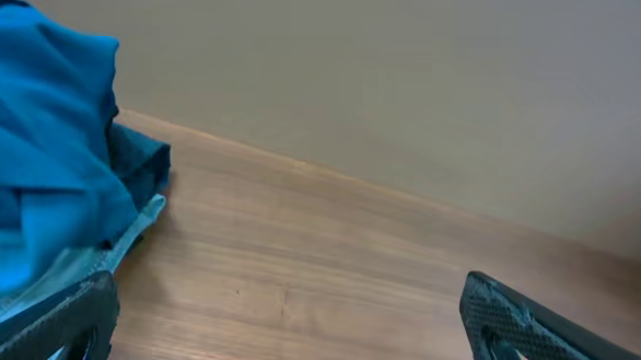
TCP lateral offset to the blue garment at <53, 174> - Left 15 cm.
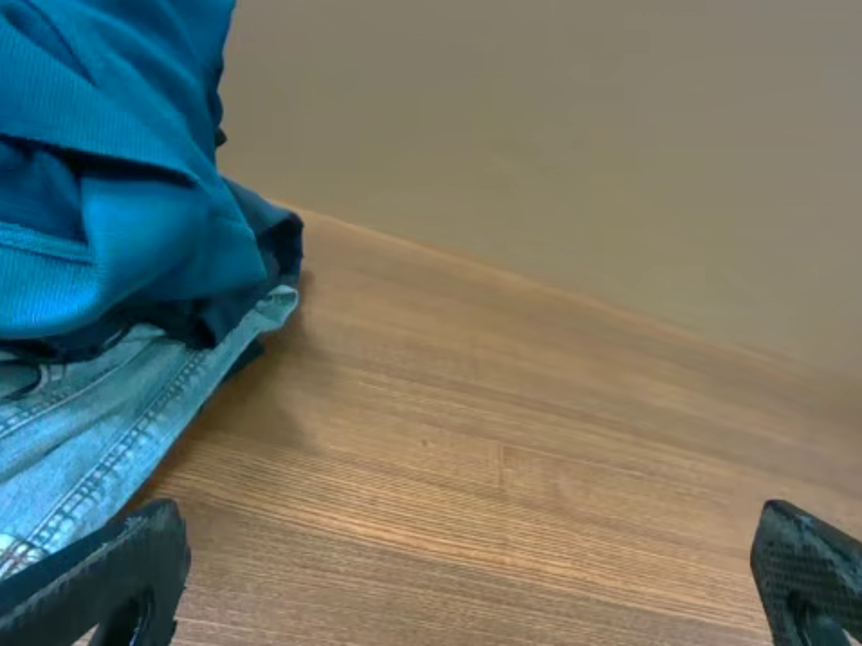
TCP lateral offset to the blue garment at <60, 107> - Left 14 cm.
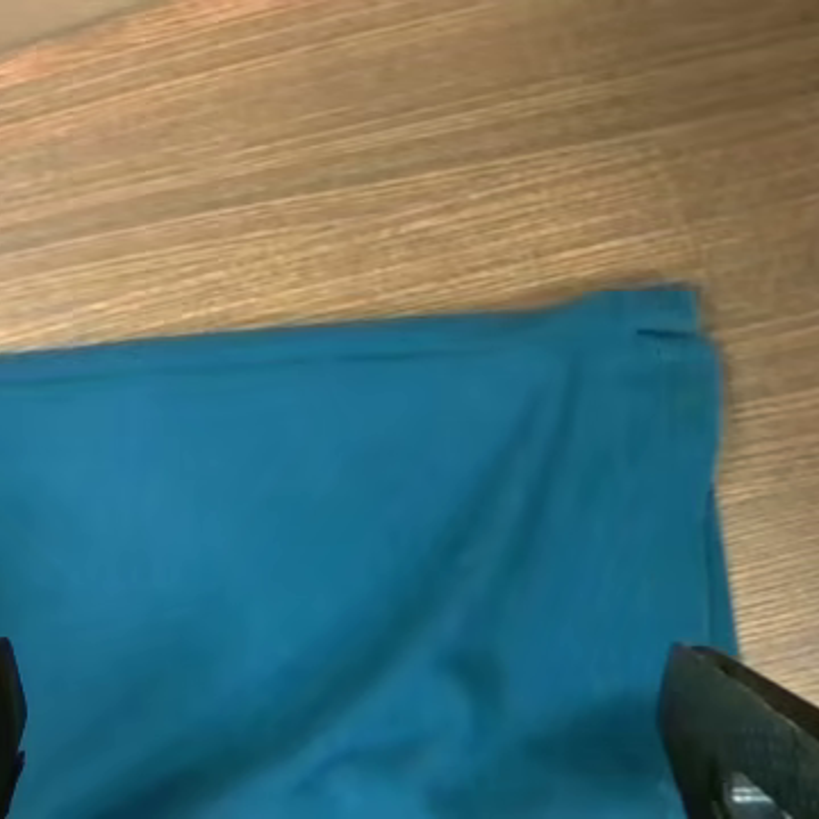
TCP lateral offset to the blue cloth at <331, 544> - Left 1 cm.
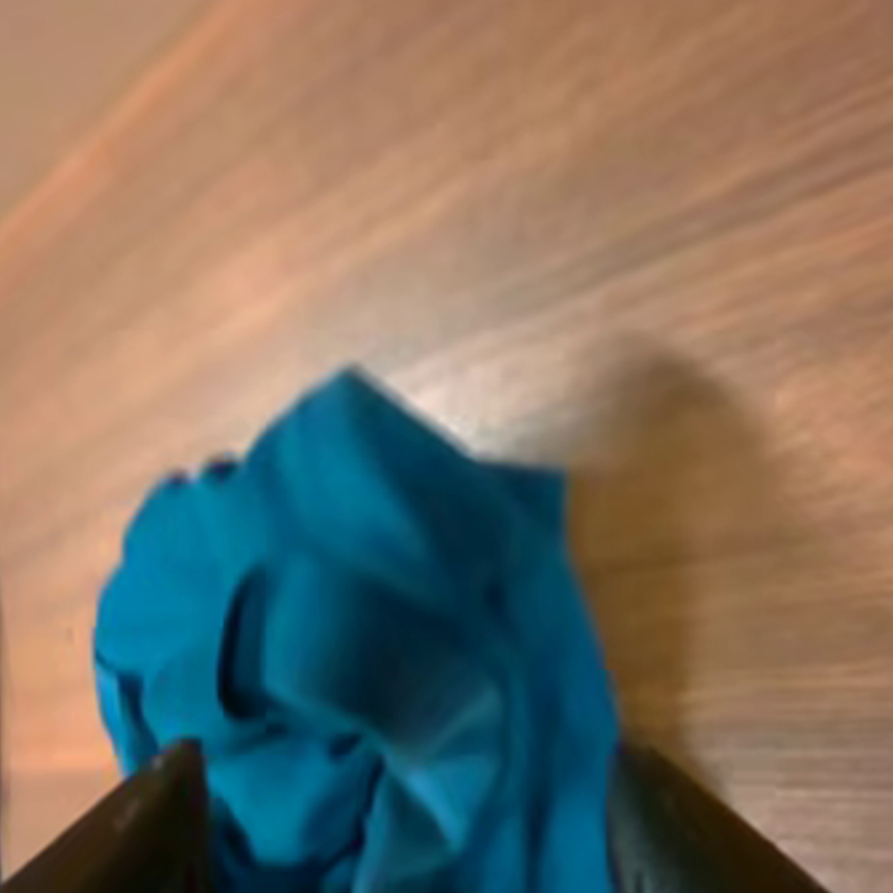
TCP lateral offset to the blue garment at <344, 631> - Left 2 cm.
